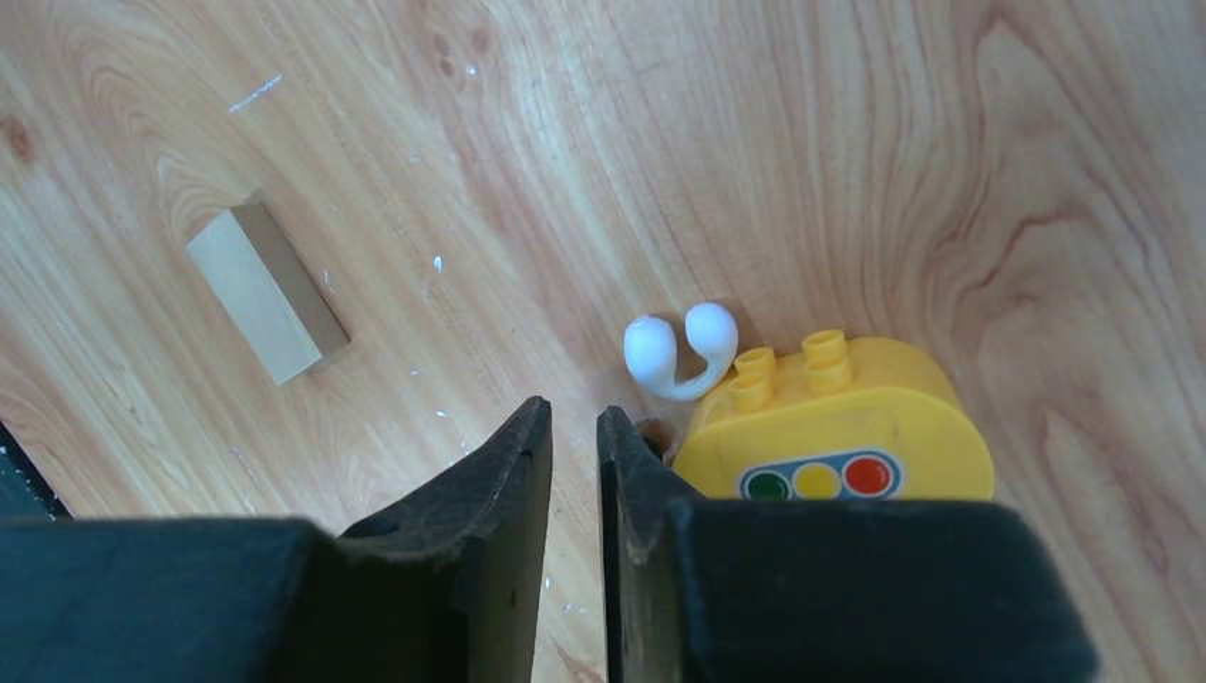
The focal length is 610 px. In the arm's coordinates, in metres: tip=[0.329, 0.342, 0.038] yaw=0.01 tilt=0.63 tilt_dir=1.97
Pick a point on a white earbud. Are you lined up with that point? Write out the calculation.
White earbud: at (650, 347)
Where the gripper would land, going straight down: (595, 382)
Error right in the image ≈ 0.018 m
Error up in the image ≈ 0.015 m
Image right, in the arm's axes = (cos(yaw), sin(yaw)) = (cos(0.01), sin(0.01)) = (1.000, 0.010)
Image up, in the arm's axes = (-sin(yaw), cos(yaw)) = (-0.010, 1.000)
Move = error right × image right + error up × image up = 0.018 × (1.000, 0.010) + 0.015 × (-0.010, 1.000) = (0.018, 0.015) m
Goal = tip + move = (0.329, 0.342) + (0.018, 0.015) = (0.347, 0.357) m
Length of the move = √(0.018² + 0.015²) = 0.023 m
Lined up (within 0.02 m)? 0.023 ≥ 0.02, so no
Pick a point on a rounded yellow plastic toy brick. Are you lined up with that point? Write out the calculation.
Rounded yellow plastic toy brick: at (826, 423)
Where the gripper would land, going straight down: (595, 382)
Error right in the image ≈ 0.057 m
Error up in the image ≈ 0.009 m (as if seen from straight overhead; perspective puts the point's pixel below the landing spot)
Image right, in the arm's axes = (cos(yaw), sin(yaw)) = (cos(0.01), sin(0.01)) = (1.000, 0.010)
Image up, in the arm's axes = (-sin(yaw), cos(yaw)) = (-0.010, 1.000)
Move = error right × image right + error up × image up = 0.057 × (1.000, 0.010) + 0.009 × (-0.010, 1.000) = (0.057, 0.010) m
Goal = tip + move = (0.329, 0.342) + (0.057, 0.010) = (0.386, 0.352) m
Length of the move = √(0.057² + 0.010²) = 0.058 m
Lined up (within 0.02 m)? 0.058 ≥ 0.02, so no
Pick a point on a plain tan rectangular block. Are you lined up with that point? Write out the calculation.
Plain tan rectangular block: at (241, 252)
Where the gripper would land, going straight down: (595, 382)
Error right in the image ≈ -0.104 m
Error up in the image ≈ 0.034 m
Image right, in the arm's axes = (cos(yaw), sin(yaw)) = (cos(0.01), sin(0.01)) = (1.000, 0.010)
Image up, in the arm's axes = (-sin(yaw), cos(yaw)) = (-0.010, 1.000)
Move = error right × image right + error up × image up = -0.104 × (1.000, 0.010) + 0.034 × (-0.010, 1.000) = (-0.104, 0.033) m
Goal = tip + move = (0.329, 0.342) + (-0.104, 0.033) = (0.225, 0.375) m
Length of the move = √((-0.104)² + 0.033²) = 0.109 m
Lined up (within 0.02 m)? 0.109 ≥ 0.02, so no
